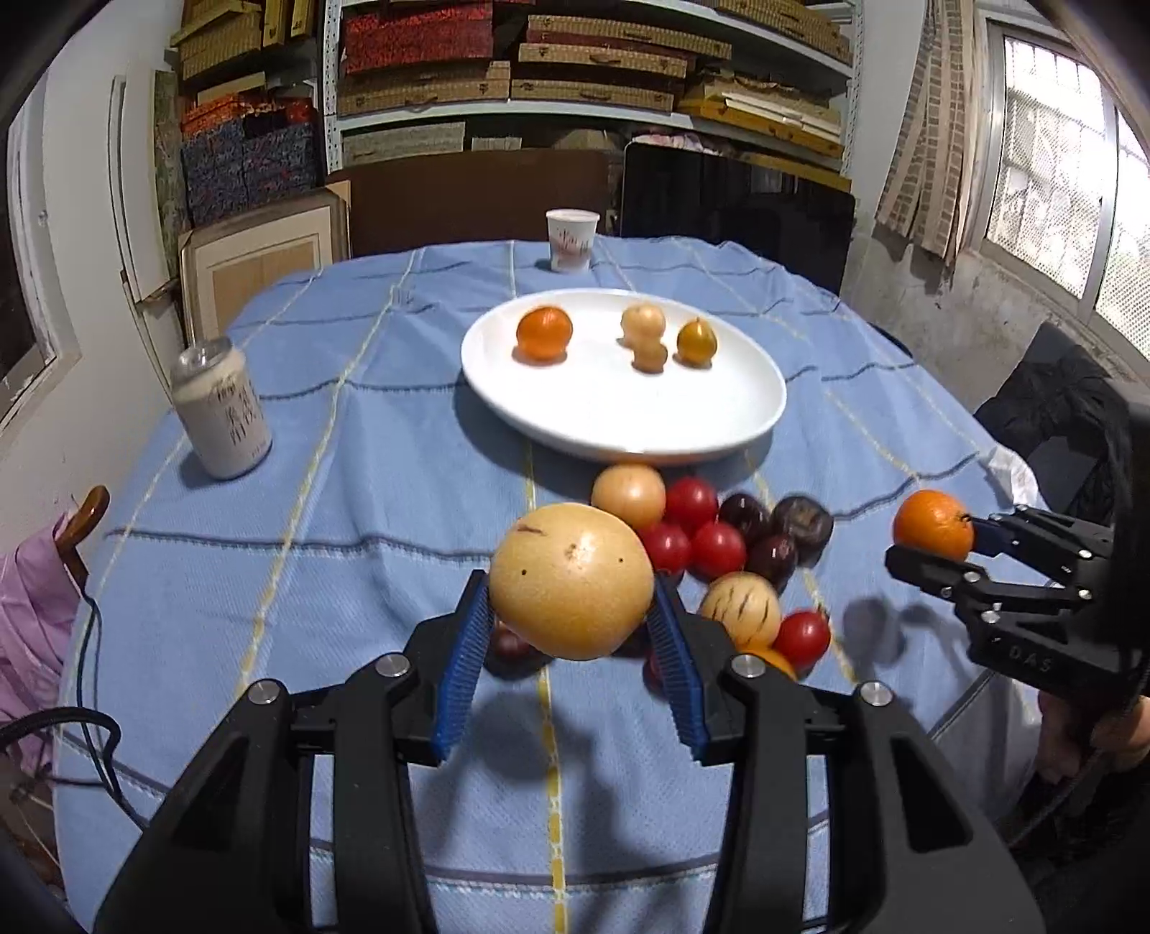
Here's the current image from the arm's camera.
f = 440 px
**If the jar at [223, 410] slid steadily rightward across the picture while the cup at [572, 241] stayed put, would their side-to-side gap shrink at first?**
Yes.

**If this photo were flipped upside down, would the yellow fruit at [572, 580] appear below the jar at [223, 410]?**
No.

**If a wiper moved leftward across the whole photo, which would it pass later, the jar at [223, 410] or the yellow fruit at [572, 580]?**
The jar.

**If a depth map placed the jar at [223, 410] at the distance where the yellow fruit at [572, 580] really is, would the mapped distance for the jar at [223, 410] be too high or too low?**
Too low.

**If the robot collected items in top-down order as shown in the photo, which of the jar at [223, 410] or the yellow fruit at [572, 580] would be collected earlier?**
The jar.

